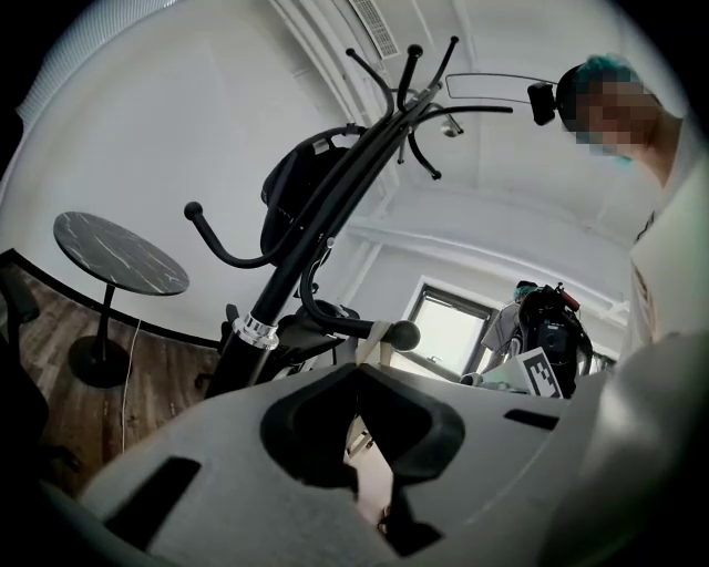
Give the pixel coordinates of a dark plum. This photo doesn't show any dark plum.
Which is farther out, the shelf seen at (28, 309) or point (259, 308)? I don't see the shelf anywhere in the frame.
